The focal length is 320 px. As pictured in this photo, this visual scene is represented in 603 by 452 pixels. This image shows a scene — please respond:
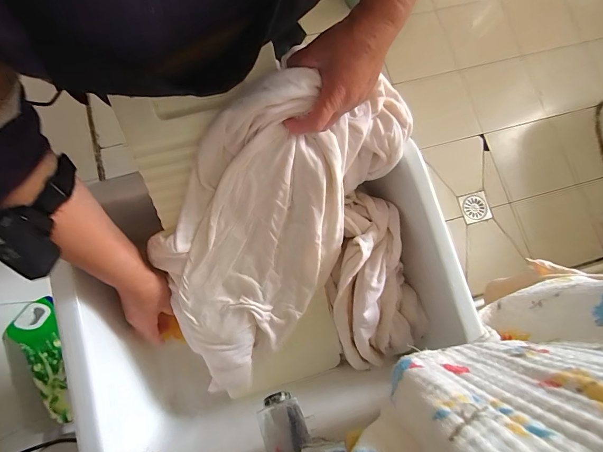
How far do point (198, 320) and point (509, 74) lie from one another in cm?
158.5

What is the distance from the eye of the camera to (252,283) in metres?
0.45

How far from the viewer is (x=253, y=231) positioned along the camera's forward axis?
1.390 feet

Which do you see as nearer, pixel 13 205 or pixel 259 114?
pixel 13 205

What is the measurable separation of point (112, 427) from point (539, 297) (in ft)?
1.93

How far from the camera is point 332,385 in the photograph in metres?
0.53

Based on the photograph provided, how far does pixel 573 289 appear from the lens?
426mm

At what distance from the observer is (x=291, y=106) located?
0.36 m

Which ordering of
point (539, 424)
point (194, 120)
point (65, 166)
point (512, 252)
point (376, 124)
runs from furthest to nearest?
1. point (512, 252)
2. point (376, 124)
3. point (194, 120)
4. point (65, 166)
5. point (539, 424)

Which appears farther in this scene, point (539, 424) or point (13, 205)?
point (13, 205)

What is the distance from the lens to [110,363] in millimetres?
427

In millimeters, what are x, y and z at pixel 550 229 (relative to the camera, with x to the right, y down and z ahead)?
(987, 14, 1286)

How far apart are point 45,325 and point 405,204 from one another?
38.49 inches

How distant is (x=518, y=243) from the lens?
1.25m

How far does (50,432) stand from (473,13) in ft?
7.91

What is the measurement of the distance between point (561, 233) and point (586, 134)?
0.44 metres

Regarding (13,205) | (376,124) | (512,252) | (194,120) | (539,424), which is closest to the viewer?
(539,424)

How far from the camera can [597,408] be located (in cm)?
19.9

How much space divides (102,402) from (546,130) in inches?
66.80

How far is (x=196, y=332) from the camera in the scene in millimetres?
452

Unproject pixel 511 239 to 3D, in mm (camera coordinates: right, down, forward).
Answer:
(812, 52, 1255)

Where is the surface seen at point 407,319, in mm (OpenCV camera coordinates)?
(163, 144, 498)

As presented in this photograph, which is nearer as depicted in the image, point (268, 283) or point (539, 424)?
point (539, 424)
